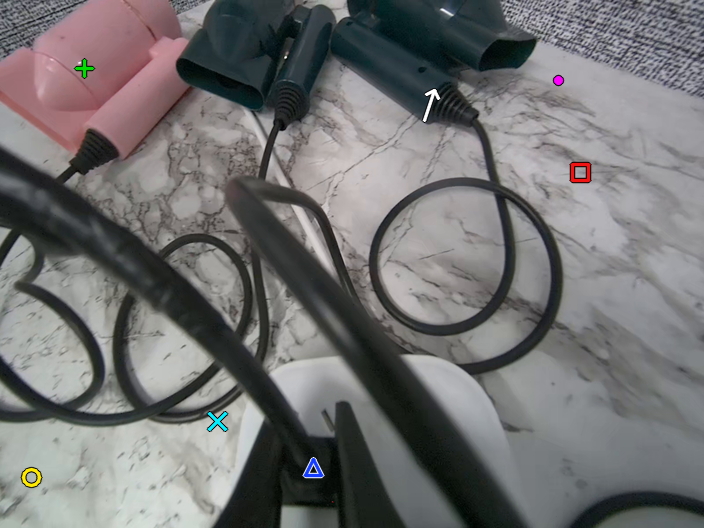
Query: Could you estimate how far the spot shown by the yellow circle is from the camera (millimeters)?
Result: Approximately 120 millimetres.
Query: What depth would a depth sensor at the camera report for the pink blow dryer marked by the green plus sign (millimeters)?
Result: 204 millimetres.
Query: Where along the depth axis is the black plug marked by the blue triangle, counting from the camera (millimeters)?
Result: Its depth is about 74 millimetres.
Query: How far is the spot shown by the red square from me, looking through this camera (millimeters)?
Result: That's 215 millimetres.
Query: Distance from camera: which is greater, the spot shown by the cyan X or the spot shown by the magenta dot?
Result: That would be the spot shown by the magenta dot.
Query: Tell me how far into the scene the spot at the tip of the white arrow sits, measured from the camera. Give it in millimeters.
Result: The spot at the tip of the white arrow sits about 214 millimetres away.
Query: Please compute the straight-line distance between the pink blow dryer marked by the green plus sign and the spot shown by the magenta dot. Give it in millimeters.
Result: Around 382 millimetres.
